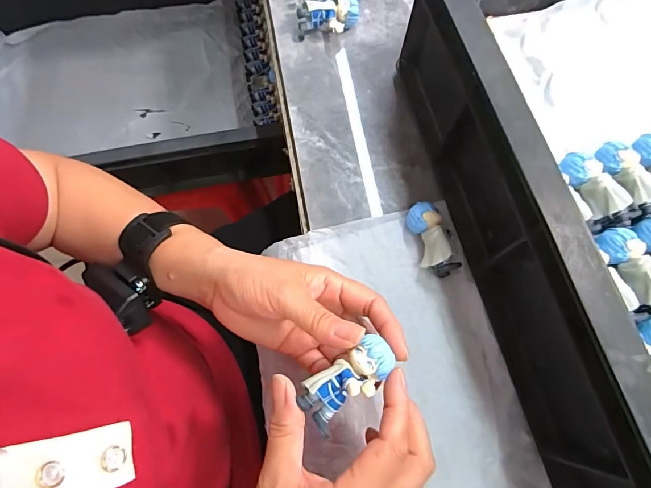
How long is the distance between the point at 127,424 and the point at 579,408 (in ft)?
0.894

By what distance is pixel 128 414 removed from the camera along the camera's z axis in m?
0.207

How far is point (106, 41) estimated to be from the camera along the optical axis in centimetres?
68.8

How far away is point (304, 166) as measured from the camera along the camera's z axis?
349 millimetres

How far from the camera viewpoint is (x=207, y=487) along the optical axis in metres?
0.266

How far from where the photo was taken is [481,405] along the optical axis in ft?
0.953

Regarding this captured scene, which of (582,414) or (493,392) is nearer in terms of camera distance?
(582,414)

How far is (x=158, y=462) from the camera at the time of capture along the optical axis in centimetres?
23.1

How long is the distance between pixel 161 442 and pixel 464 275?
25.1cm

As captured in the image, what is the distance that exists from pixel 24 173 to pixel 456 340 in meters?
0.339

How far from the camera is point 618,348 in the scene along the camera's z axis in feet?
0.645

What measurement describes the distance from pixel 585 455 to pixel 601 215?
15.8 cm

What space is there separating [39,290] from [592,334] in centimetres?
28.2

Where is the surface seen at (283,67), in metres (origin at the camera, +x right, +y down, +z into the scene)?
(-0.042, -0.172, 0.385)

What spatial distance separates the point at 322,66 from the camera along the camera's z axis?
15.25 inches

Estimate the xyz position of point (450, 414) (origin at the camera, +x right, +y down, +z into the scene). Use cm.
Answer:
(9.0, 12.4, 28.8)

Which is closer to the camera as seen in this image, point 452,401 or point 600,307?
point 600,307

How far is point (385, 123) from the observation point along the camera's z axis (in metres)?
0.366

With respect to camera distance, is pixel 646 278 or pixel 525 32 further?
pixel 525 32

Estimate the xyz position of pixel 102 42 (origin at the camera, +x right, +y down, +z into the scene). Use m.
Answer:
(-0.403, -0.363, 0.687)

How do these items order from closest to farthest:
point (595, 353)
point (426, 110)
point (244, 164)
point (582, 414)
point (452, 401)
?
point (595, 353), point (582, 414), point (452, 401), point (426, 110), point (244, 164)

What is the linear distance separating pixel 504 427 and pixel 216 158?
488mm

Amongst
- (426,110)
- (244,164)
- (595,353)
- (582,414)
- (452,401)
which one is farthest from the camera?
(244,164)
